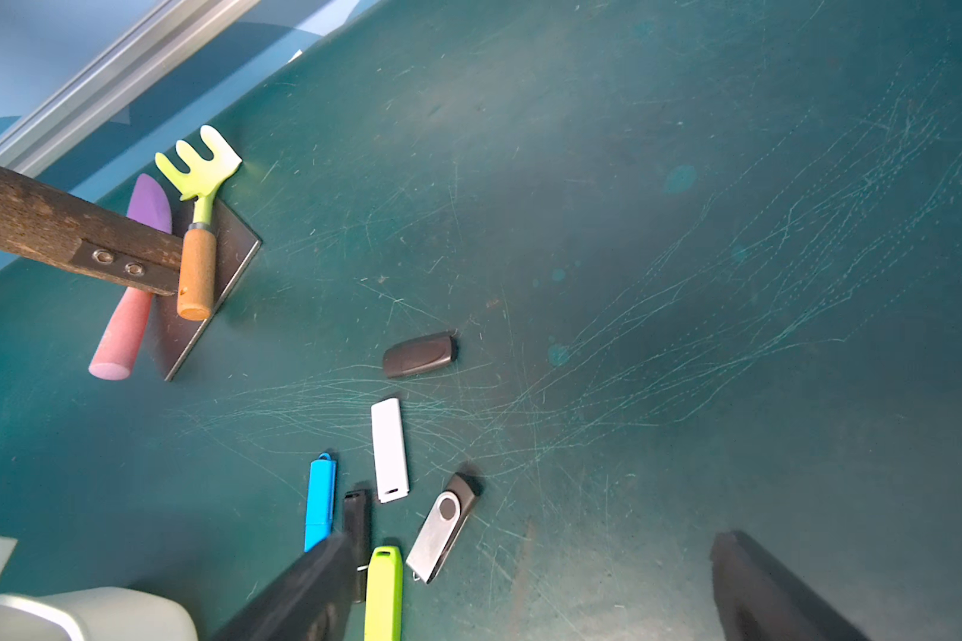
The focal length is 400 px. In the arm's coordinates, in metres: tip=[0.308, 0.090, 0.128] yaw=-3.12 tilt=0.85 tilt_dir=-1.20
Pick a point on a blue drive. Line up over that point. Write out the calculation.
Blue drive: pixel (320, 491)
Where the gripper would land: (610, 524)
Offset right in the image ≈ -0.188 m
Offset up in the image ≈ 0.012 m
Image right, in the arm's axes = (cos(yaw), sin(yaw)) = (cos(-3.12), sin(-3.12)) = (-1.000, -0.022)
Image up, in the arm's axes = (-sin(yaw), cos(yaw)) = (0.022, -1.000)
Move = offset right * image right + offset up * image up = -0.188 * (-1.000, -0.022) + 0.012 * (0.022, -1.000) = (0.188, -0.008) m
New position = tip + move = (0.308, 0.090) + (0.188, -0.008) = (0.496, 0.082) m
Length of the move = sqrt(0.188^2 + (-0.008)^2) = 0.188 m
Already lined up (within 0.02 m)? 0.188 >= 0.02, so no
